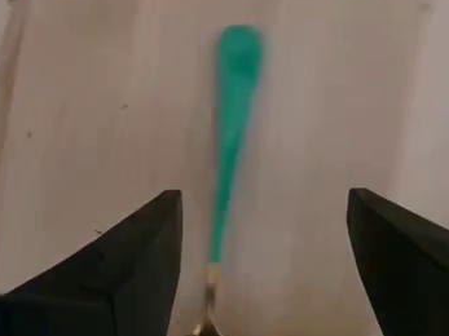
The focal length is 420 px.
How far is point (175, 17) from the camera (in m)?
0.192
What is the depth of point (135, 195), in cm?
19.0
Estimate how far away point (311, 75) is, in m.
0.200
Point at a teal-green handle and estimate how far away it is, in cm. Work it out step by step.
Position in the image: (240, 56)
Endpoints: (216, 263), (242, 27)
Span in pixels = sqrt((242 - 216)^2 + (263 - 27)^2) = 237 px
Physical span: about 11.1 cm
Distance = focal length * physical span / span in pixels = 420 * 11.1 / 237 = 19.7 cm
